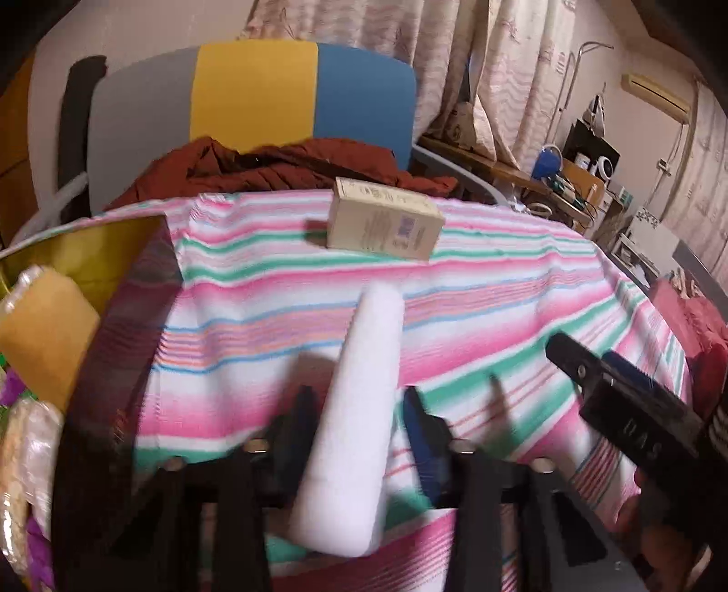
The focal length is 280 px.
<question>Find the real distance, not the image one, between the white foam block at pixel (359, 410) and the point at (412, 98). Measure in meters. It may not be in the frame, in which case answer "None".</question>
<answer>~1.071 m.</answer>
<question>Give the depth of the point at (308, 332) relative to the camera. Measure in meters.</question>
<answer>~0.162 m.</answer>
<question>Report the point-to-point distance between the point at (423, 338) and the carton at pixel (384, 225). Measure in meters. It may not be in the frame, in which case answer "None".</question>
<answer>~0.101 m.</answer>
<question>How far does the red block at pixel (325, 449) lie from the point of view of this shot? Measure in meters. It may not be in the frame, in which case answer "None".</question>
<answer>None</answer>
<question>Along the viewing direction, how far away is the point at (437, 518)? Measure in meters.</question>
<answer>~0.097 m.</answer>
